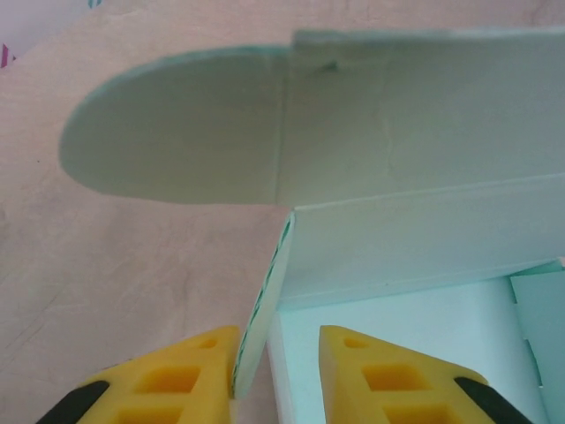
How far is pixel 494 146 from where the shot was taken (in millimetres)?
69

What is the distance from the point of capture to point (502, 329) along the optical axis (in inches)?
7.99

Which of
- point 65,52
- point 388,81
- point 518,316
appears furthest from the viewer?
point 65,52

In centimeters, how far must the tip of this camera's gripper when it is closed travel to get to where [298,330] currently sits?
11.9

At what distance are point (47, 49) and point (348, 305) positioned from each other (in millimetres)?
337

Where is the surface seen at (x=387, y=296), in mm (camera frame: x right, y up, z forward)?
(67, -50, 210)

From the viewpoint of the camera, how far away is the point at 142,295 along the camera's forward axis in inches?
8.58

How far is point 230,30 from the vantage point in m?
0.322

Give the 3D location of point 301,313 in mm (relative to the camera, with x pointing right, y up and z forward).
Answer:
(14, -60, 208)

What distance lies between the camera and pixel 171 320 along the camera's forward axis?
0.695ft

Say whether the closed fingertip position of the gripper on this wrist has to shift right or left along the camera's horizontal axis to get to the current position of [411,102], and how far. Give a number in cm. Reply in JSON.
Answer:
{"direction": "right", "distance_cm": 2.0}

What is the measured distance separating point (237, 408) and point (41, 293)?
0.143m

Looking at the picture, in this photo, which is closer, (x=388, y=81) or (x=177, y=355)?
(x=388, y=81)

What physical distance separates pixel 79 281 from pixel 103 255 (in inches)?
0.84

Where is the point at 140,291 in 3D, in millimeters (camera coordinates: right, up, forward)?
(-87, -50, 219)

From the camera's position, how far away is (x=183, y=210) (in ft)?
0.799

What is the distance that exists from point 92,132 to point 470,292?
226 mm

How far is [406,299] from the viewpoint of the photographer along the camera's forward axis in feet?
0.689

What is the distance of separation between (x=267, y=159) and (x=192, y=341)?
0.155 ft

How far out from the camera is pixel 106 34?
0.318 m

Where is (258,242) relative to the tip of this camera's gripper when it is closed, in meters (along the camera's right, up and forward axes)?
(-0.014, 0.015, 0.141)

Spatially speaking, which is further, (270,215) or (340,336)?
(270,215)

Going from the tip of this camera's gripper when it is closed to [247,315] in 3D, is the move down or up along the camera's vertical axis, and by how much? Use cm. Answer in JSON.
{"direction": "down", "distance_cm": 2.8}

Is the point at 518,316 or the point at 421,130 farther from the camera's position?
the point at 518,316

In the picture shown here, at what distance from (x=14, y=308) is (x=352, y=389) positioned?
0.771ft

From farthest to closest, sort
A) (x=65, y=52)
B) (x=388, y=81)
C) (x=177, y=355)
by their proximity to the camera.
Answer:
(x=65, y=52) > (x=177, y=355) > (x=388, y=81)

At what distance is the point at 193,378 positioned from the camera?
70mm
